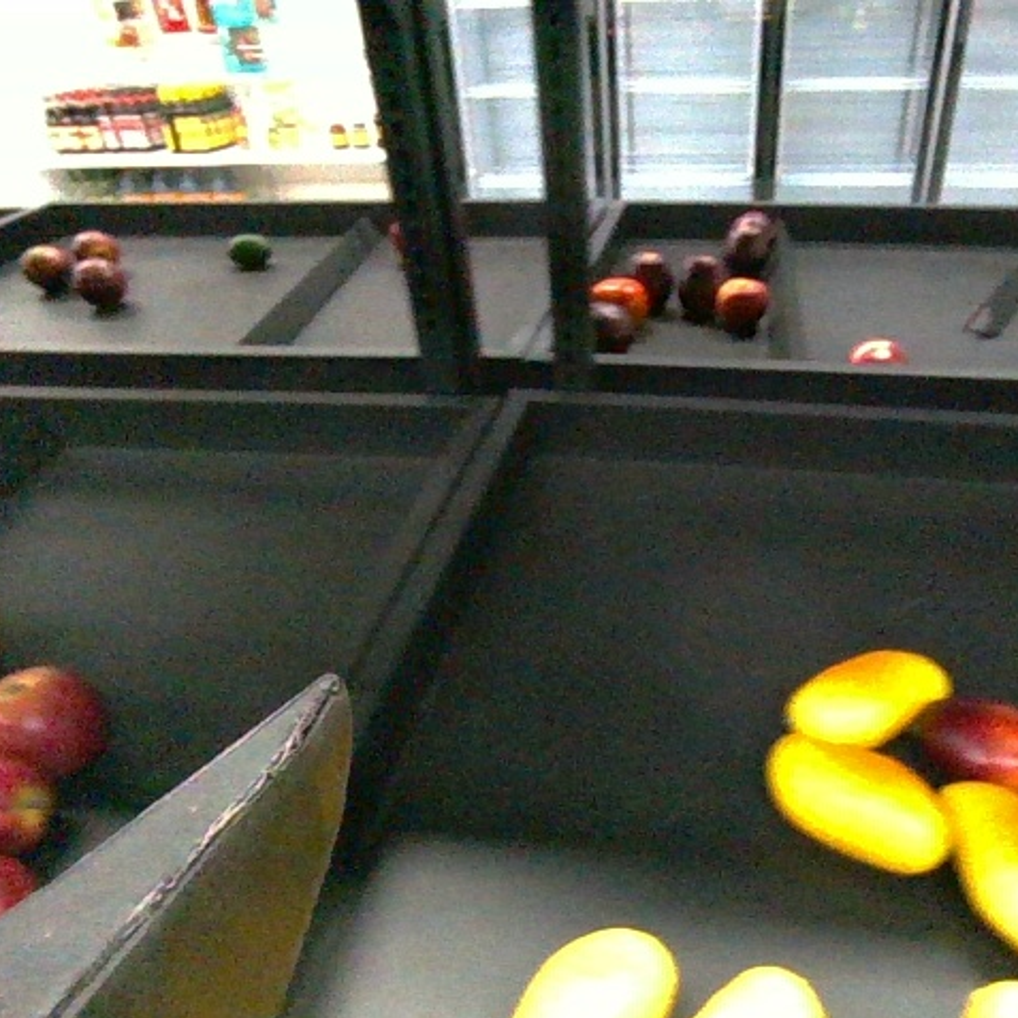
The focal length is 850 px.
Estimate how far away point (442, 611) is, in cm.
71.1
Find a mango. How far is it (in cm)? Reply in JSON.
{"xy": [852, 799], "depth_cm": 53.5}
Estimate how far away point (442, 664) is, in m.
0.71
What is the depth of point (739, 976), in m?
0.49
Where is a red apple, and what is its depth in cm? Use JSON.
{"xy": [18, 713], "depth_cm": 59.1}
